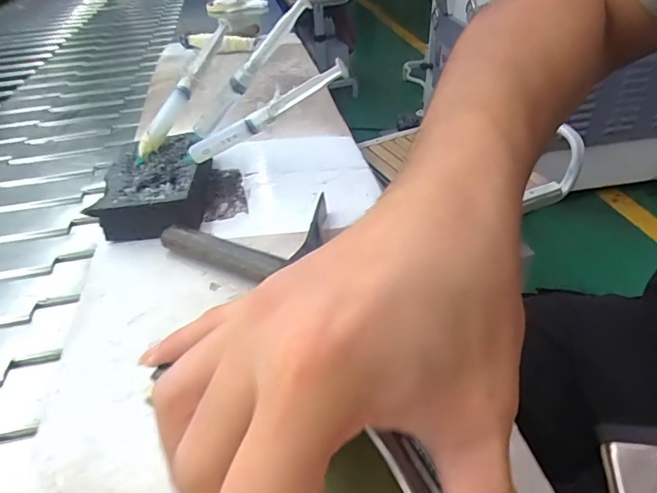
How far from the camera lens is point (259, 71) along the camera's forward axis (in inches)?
15.36

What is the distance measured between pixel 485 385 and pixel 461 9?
1771 mm

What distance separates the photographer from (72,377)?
1.002 ft

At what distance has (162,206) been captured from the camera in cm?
35.8

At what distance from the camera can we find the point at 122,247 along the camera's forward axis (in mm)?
371

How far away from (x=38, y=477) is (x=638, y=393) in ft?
1.37

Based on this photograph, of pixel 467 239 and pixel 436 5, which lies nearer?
pixel 467 239

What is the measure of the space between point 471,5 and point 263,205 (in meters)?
1.49

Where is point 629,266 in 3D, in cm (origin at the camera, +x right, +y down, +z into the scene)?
(105.8, 7.1, 158.9)

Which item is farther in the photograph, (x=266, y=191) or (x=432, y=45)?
(x=432, y=45)

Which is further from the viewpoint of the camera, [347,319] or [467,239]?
[467,239]

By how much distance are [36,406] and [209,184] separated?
8.76 inches

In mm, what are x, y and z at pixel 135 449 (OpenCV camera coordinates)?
(-99, 105, 233)

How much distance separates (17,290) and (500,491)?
17.33 inches

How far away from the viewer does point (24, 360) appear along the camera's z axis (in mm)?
356

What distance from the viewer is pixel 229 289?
1.070 ft

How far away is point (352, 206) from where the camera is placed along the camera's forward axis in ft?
1.31

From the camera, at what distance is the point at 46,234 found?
1.594 feet

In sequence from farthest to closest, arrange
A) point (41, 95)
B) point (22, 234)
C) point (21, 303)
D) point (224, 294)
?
1. point (41, 95)
2. point (22, 234)
3. point (21, 303)
4. point (224, 294)

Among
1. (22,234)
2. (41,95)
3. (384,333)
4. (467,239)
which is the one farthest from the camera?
(41,95)

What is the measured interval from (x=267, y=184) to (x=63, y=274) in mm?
212

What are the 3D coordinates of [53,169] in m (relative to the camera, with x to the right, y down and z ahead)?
(-0.370, -0.104, 0.608)

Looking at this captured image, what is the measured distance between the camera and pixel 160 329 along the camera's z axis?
30.2cm
